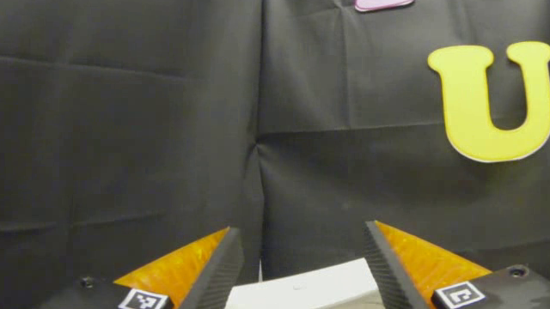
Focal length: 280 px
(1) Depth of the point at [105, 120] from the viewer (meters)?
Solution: Depth: 0.559 m.
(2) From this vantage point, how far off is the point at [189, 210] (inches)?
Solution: Estimated at 29.2 in.
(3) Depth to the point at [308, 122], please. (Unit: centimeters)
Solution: It's 78.6 cm away.
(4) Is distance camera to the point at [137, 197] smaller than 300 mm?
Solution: No
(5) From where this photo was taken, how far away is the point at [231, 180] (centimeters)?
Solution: Looks like 85.8 cm.
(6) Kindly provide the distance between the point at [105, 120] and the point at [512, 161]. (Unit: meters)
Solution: Just about 0.976 m.
